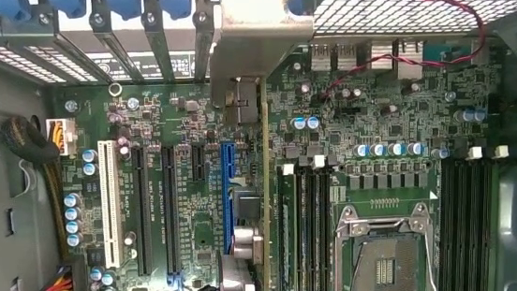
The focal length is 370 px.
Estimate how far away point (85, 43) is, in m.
0.160
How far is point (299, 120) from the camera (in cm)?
25.4
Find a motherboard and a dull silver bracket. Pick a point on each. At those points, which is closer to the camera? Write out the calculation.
Motherboard: at (384, 161), depth ~ 26.8 cm
Dull silver bracket: at (268, 22), depth ~ 9.5 cm
Depths: 9.5 < 26.8
Closer to the camera: dull silver bracket
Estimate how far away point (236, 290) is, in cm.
12.5
